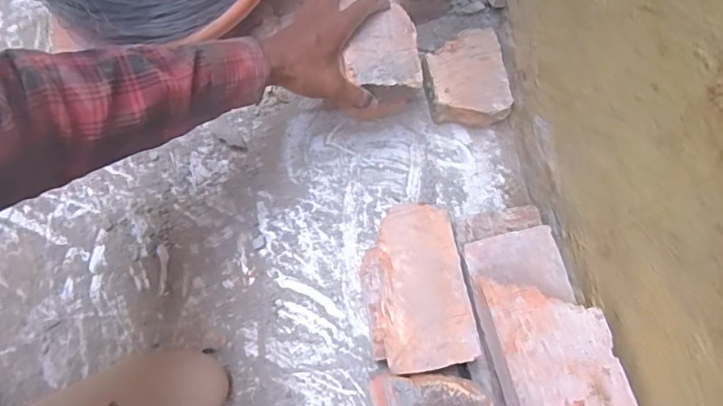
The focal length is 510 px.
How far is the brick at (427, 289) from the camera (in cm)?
49.5
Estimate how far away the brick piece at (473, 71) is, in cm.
60.8
